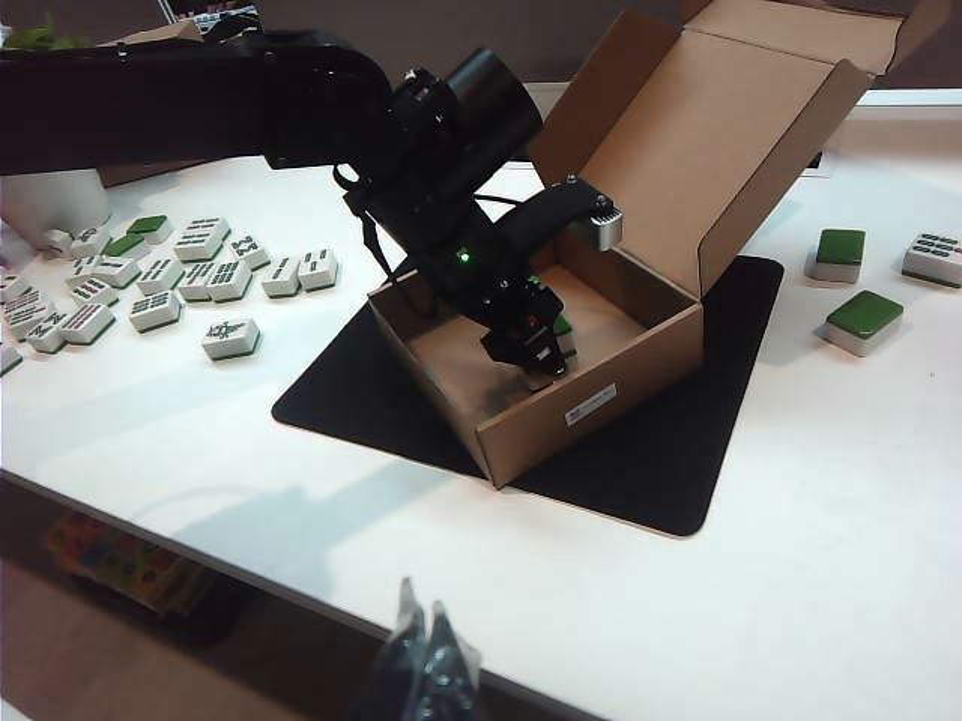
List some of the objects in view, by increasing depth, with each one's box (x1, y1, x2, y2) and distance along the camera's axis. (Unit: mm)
1. black mat: [272, 257, 783, 536], 457 mm
2. brown cardboard box: [370, 0, 948, 487], 544 mm
3. green plant: [3, 14, 92, 50], 835 mm

